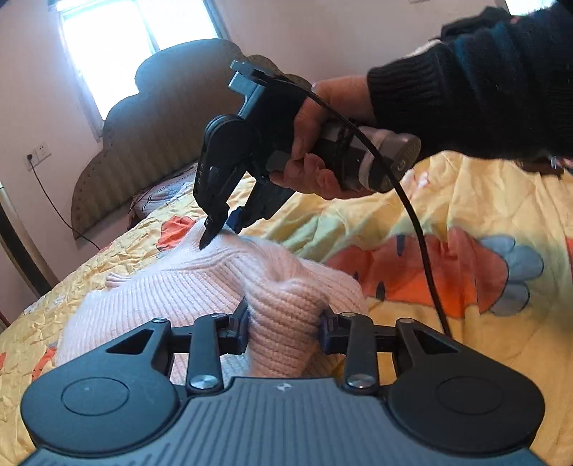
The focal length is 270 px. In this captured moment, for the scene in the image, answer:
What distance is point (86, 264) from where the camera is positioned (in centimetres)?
58.2

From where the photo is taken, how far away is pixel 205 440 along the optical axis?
40 mm

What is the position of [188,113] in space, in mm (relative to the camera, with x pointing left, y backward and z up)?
(569, -1424, 751)

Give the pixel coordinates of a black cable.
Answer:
[419,233]

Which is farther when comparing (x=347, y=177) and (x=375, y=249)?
(x=375, y=249)

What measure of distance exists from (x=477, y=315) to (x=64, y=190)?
5.224 ft

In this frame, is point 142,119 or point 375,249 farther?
point 142,119

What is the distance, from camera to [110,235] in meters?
1.25

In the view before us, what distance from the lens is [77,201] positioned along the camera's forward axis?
1096 mm

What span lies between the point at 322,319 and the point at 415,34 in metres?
2.11

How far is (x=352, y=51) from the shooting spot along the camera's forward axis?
66.72 inches

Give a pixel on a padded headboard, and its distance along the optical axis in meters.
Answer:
(161, 118), 1.322 meters

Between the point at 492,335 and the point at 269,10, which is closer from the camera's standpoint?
the point at 492,335

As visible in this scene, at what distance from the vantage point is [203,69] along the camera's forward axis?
1.41 metres

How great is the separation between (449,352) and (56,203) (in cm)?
157.8

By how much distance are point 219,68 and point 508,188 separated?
178.0 centimetres

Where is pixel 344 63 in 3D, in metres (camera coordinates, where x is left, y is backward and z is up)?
(-0.498, -1.811, 1.419)

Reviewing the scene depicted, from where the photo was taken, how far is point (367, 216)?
10.62 inches

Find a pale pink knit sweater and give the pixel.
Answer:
(201,287)

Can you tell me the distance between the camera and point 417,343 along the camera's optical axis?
0.07 m
